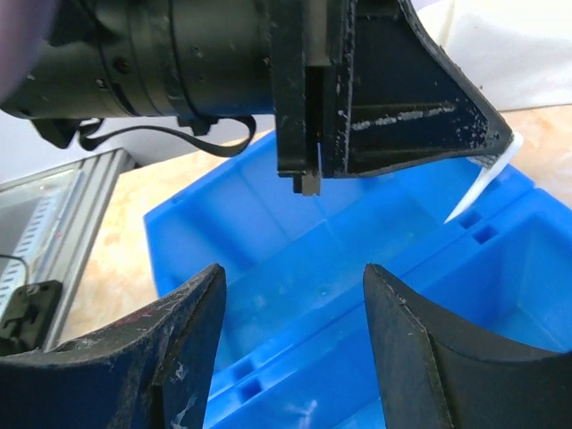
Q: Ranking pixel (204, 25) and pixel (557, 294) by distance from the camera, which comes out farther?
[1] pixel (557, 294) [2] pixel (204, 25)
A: 1
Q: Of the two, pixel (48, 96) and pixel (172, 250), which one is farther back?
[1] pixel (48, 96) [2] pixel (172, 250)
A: 2
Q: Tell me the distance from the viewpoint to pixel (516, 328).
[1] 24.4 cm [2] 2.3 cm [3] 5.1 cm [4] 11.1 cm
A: 1
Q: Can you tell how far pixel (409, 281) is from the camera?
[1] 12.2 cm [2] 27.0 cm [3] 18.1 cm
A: 3
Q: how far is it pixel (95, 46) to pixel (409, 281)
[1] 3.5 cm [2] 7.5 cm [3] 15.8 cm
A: 3
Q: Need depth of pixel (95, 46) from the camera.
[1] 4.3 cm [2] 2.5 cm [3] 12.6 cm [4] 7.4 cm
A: 3
